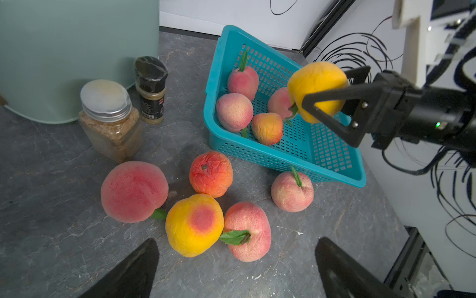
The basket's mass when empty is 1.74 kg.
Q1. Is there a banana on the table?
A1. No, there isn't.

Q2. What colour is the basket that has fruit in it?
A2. The basket is teal.

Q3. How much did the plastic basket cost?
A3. The photo can't show that.

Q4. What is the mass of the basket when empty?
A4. 1.74 kg

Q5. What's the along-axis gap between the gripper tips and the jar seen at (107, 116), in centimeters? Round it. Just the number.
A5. 11

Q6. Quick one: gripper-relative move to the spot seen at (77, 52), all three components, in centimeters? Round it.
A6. left by 18, up by 10, forward by 15

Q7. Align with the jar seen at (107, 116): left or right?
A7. left

